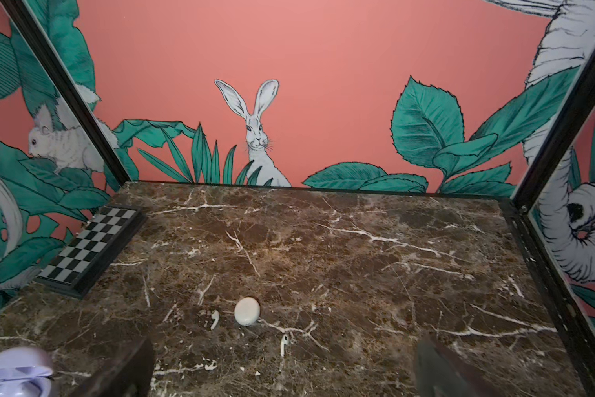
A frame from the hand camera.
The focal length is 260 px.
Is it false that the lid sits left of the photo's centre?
No.
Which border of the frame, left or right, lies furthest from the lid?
Right.
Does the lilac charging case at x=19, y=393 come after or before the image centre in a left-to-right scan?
Before.
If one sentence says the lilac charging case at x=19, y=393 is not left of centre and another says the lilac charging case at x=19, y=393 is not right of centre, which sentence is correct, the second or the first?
The second.
